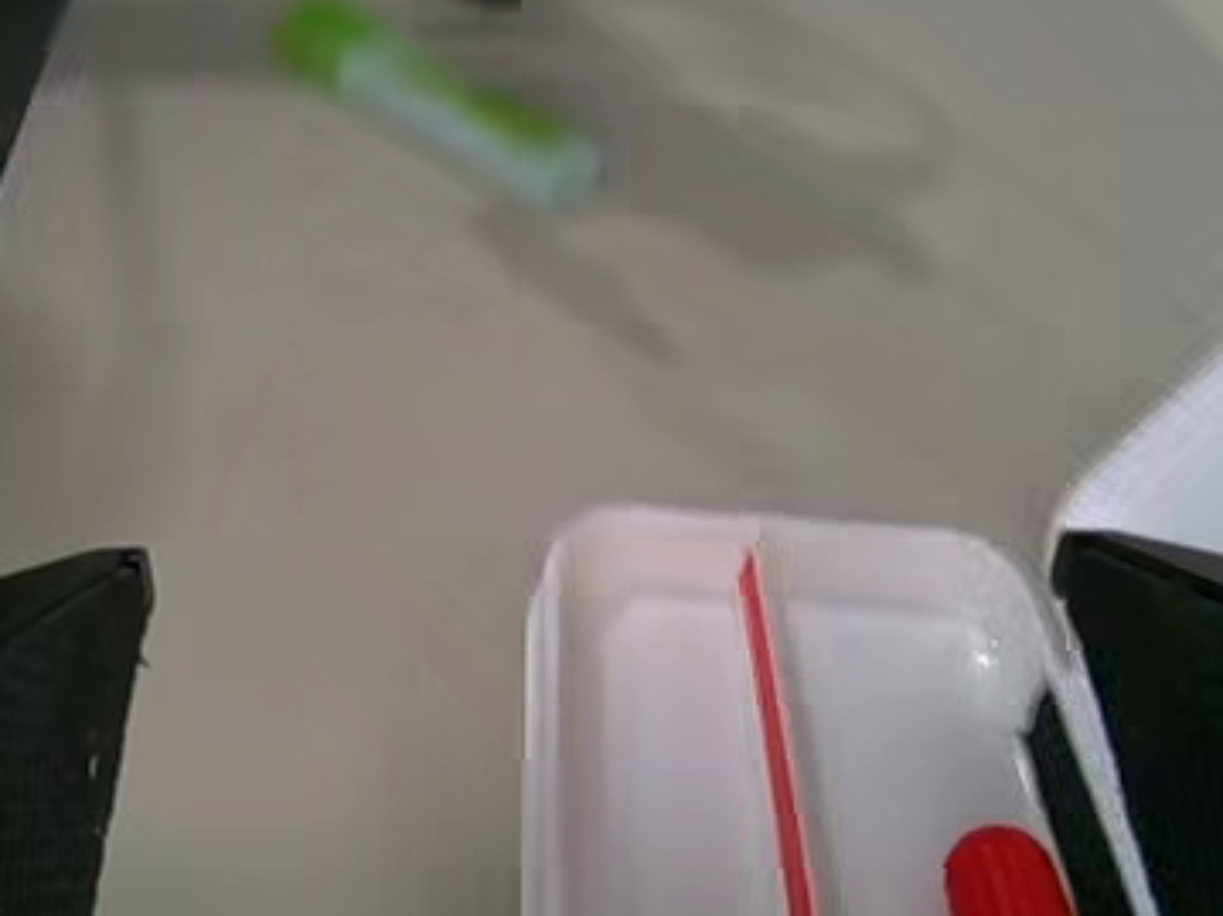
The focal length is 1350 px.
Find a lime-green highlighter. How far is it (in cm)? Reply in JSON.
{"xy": [342, 45], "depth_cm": 36.8}
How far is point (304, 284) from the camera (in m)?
0.331
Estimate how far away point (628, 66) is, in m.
0.417
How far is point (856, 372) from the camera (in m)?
0.319
